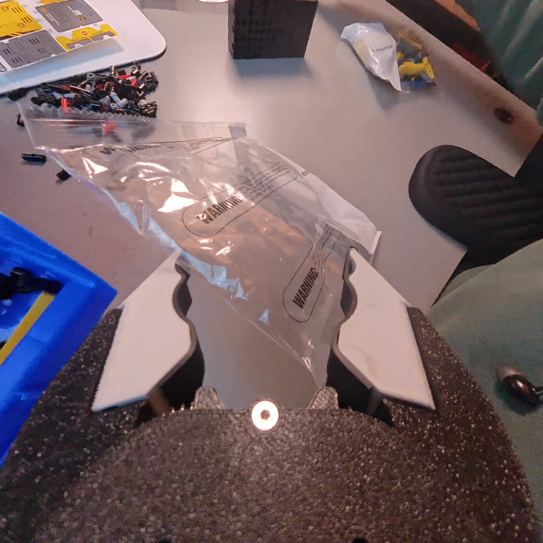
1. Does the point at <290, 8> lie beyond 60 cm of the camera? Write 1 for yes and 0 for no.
0
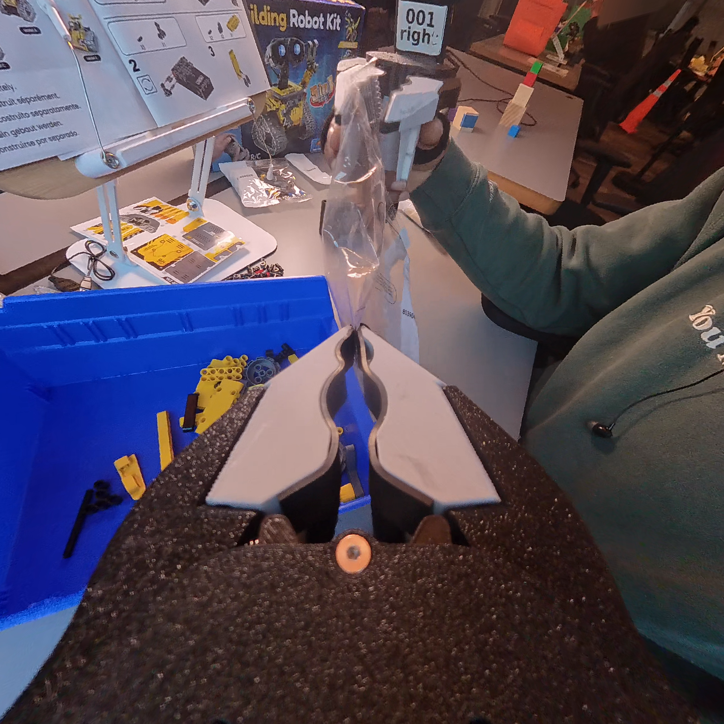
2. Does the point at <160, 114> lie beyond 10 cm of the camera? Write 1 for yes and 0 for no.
1
